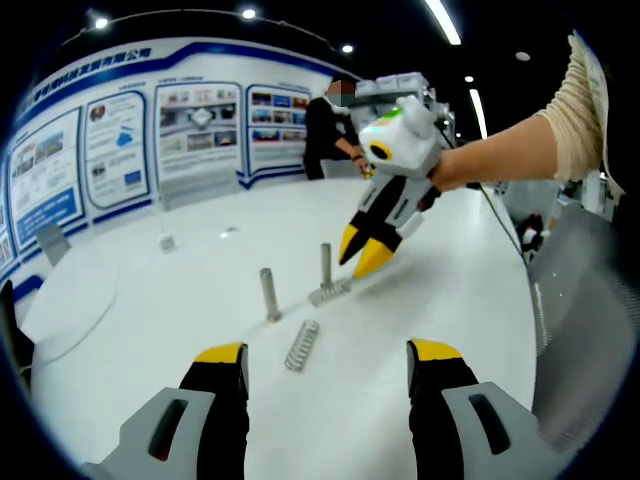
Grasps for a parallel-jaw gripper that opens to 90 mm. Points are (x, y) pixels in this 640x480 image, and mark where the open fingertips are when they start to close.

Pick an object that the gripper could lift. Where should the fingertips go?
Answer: [[284, 342], [322, 352]]

